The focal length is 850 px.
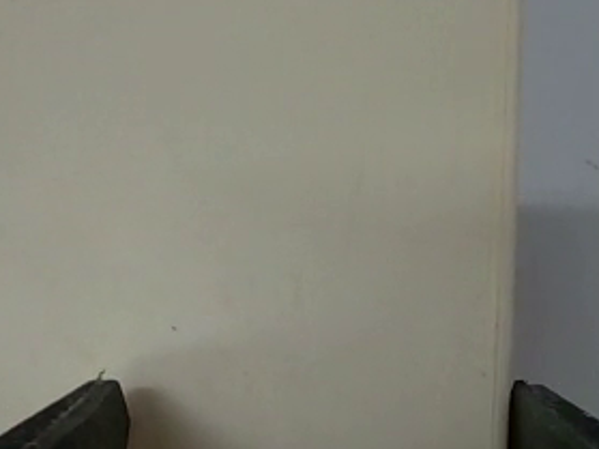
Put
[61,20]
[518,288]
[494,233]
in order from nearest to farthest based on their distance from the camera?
[494,233], [61,20], [518,288]

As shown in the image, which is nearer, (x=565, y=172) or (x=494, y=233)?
(x=494, y=233)

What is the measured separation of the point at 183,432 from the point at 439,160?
2.49 inches

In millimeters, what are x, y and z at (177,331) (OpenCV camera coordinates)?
(-21, 19, 147)

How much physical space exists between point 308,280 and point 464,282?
2.6 cm

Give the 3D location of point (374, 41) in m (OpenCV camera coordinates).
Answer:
(0.013, -0.032, 0.151)

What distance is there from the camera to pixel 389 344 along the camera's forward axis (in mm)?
138

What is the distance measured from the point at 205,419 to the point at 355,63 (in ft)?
0.220

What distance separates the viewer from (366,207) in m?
0.145

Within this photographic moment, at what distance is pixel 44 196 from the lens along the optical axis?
157mm

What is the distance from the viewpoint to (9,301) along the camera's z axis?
15.4 centimetres

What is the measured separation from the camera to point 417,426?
0.440 feet

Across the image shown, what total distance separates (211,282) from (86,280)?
0.076 ft

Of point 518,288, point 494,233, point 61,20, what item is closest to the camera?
point 494,233

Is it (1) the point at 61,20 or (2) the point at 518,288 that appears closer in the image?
(1) the point at 61,20

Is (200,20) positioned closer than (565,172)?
Yes

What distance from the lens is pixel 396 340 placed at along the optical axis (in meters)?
0.138

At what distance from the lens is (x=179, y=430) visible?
0.468ft

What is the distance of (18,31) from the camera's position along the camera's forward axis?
16.6 centimetres

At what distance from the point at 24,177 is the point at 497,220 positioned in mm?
86

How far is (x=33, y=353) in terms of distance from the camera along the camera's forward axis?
151 mm

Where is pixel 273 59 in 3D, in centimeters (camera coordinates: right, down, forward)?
(-0.5, -2.9, 15.4)
